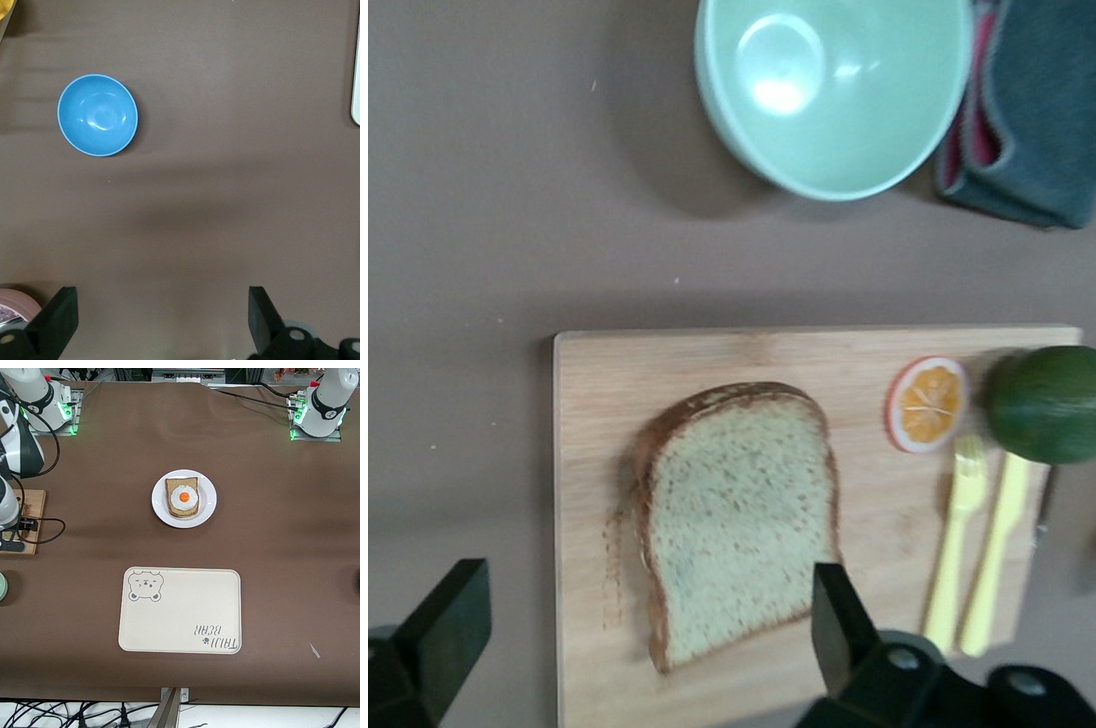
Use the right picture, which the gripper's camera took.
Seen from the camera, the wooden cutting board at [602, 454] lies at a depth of 11 inches.
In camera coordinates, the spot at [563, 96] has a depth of 10 inches.
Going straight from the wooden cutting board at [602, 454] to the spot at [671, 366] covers 2 inches.
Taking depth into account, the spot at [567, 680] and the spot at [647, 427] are 6 inches apart.
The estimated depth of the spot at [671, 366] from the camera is 11 inches.
